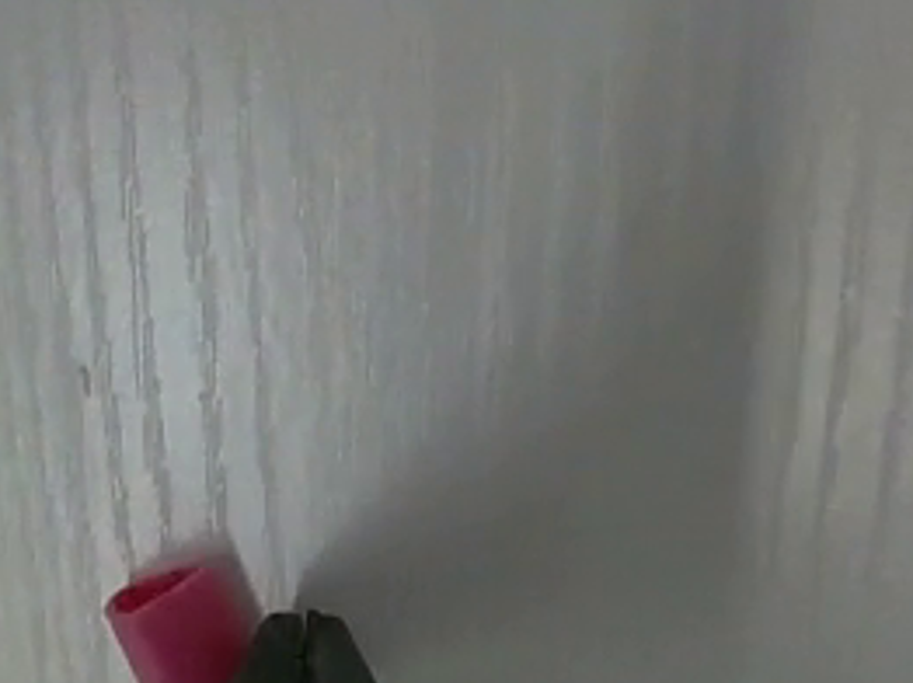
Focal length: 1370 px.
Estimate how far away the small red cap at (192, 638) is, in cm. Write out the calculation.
Real size ≈ 1.6 cm
Endpoints: (129, 669), (258, 608)
Size in pixels = sqrt((258 - 129)^2 + (669 - 608)^2) = 143 px
Distance from the camera = focal length * real size / size in pixels = 1370 * 1.6 / 143 = 15.3 cm
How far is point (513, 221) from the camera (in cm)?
13.5
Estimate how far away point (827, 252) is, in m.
0.130
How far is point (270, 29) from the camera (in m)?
0.135
